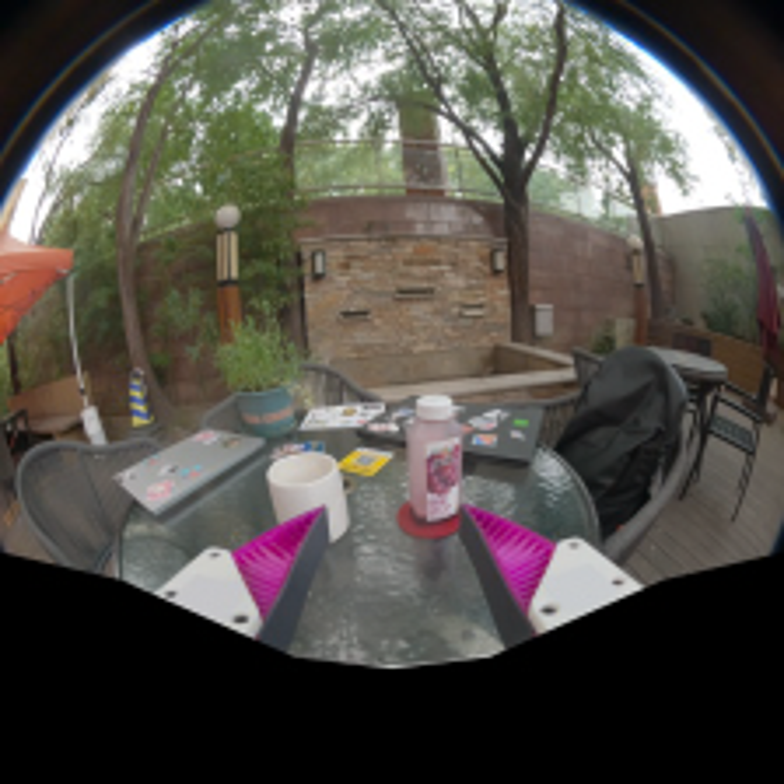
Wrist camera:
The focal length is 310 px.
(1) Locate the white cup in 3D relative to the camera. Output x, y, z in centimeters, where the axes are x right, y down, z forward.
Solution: -10.6, 10.5, 30.6
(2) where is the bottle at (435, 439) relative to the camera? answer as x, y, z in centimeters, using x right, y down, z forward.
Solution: 4.8, 5.6, 34.7
